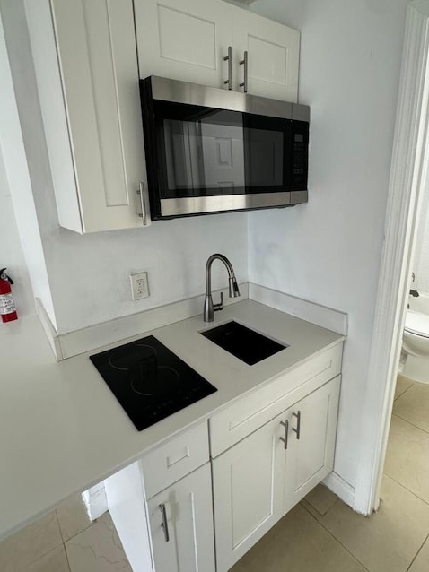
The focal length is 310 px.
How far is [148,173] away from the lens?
1.00 meters

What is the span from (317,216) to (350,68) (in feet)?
1.94

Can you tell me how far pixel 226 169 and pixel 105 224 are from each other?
47 centimetres

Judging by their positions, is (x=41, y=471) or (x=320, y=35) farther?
(x=320, y=35)

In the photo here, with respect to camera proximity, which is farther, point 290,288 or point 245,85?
point 290,288

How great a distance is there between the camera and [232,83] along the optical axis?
3.63 ft

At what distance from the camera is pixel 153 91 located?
35.2 inches

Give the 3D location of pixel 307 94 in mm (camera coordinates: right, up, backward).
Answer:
(412, 855, -1308)

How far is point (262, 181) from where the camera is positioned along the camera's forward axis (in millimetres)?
1212

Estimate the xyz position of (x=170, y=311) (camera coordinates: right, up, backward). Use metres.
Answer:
(-0.22, -0.12, -1.54)

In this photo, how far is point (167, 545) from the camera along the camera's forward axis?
1.02m

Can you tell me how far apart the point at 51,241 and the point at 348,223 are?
121 cm

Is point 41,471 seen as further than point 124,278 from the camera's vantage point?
No

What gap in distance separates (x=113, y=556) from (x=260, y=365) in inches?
43.5

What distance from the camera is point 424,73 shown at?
96cm

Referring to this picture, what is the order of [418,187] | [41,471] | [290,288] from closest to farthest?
[41,471]
[418,187]
[290,288]

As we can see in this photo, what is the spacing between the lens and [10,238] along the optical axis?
178 centimetres

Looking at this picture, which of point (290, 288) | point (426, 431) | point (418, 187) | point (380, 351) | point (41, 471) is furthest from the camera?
point (426, 431)

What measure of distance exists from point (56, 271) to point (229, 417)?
0.84 metres

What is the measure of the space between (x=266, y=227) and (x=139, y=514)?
1.34 m

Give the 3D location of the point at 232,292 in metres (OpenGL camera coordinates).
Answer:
(0.09, -0.03, -1.62)

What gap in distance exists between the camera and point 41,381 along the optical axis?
1.16 meters

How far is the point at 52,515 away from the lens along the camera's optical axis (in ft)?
5.43
